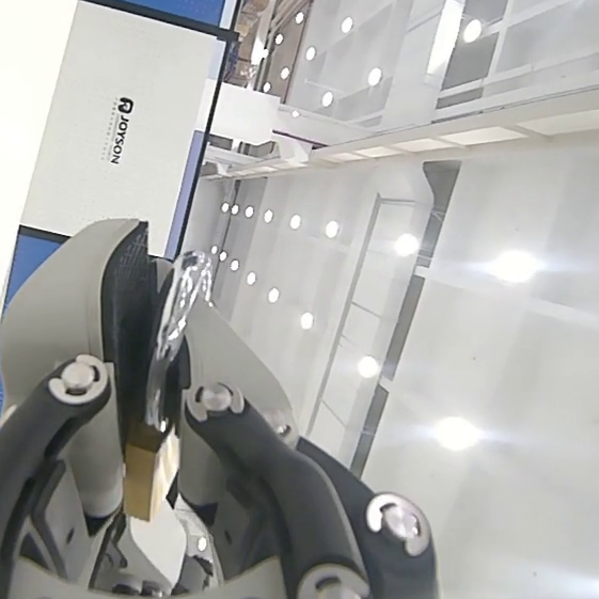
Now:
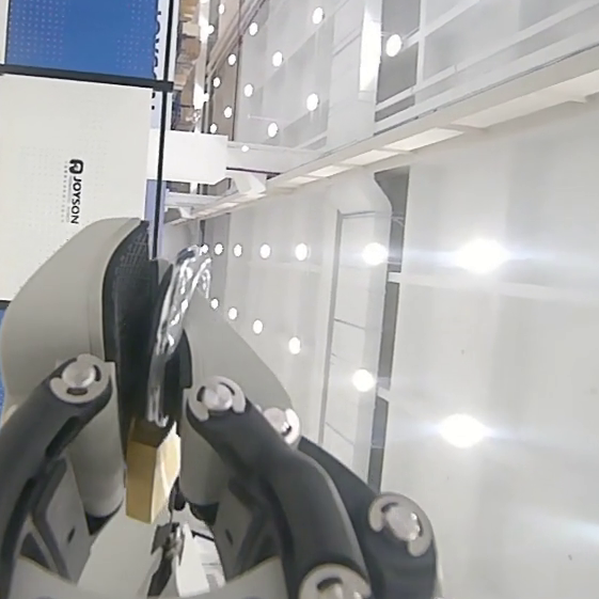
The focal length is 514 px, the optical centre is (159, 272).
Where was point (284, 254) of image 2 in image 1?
[314, 228]
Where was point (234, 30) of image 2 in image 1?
out of view
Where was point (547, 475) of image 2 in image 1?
[530, 492]
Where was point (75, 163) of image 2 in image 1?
[125, 102]
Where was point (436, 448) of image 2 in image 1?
[427, 448]
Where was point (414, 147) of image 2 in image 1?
[471, 143]
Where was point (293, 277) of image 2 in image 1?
[318, 252]
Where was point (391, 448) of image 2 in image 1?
[382, 439]
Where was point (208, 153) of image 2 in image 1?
[257, 112]
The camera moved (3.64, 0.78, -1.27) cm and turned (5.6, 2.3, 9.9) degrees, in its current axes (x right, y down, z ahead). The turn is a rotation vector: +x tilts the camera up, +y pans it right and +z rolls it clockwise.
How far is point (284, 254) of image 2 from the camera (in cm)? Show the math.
Same point in image 1: (314, 228)
Lens distortion: small
With the camera's turn undone = (314, 228) rotated by (-5.6, -2.3, -9.9) degrees = (286, 255)
Parallax in x = 286 - 284 = 2 px, too small to triangulate
Depth ~ 937.7 cm
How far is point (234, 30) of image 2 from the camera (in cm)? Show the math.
Same point in image 1: out of view, so can't triangulate
Depth ~ 922.4 cm
